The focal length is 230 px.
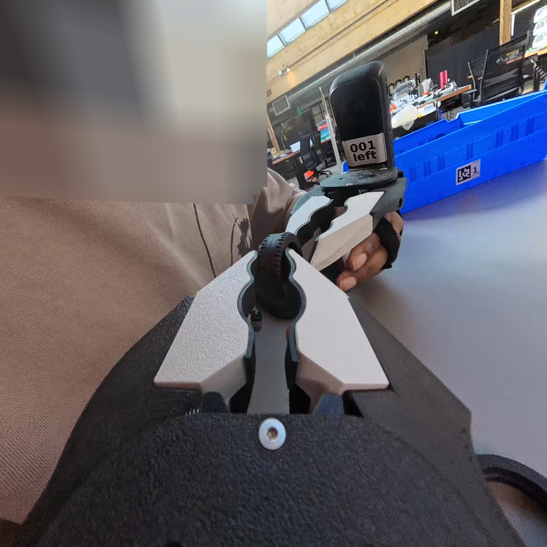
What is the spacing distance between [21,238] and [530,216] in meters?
0.49

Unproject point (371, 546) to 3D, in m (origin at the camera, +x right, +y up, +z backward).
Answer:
(0.016, -0.044, -0.037)

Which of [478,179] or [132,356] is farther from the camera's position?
[478,179]

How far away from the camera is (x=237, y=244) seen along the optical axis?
1.025 ft

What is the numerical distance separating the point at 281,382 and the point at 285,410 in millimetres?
27

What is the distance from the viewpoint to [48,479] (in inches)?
5.16

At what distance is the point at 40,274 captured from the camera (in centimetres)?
14.4

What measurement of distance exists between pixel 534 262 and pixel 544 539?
0.708ft

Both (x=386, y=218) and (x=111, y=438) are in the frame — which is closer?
(x=111, y=438)

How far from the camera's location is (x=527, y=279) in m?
0.20

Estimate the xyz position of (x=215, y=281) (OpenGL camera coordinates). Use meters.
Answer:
(-0.026, -0.004, -0.104)

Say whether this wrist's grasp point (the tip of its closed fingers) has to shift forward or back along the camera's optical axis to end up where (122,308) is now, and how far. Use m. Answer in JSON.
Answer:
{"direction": "forward", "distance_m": 0.025}

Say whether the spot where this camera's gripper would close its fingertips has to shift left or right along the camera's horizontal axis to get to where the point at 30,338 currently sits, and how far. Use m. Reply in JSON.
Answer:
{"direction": "left", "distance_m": 0.143}

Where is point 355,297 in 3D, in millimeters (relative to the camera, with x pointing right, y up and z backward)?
(98, -28, -273)

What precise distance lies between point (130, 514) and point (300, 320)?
0.06 metres

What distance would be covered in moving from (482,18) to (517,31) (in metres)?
0.76

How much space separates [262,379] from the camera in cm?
22.0

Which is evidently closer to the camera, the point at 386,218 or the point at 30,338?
the point at 30,338

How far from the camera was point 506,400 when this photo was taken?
13.7cm

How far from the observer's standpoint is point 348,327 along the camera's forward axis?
8.1 cm

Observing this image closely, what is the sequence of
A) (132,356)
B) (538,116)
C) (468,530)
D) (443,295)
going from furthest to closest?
1. (538,116)
2. (443,295)
3. (132,356)
4. (468,530)

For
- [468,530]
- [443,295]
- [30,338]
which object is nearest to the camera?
[468,530]

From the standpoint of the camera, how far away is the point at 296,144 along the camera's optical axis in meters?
4.53

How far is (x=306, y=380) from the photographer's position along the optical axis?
7.2 cm

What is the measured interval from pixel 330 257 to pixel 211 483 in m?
0.13

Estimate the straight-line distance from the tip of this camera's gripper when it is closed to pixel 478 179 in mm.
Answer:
459

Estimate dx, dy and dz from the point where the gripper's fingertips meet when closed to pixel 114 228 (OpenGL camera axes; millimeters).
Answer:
(-127, 22, -31)
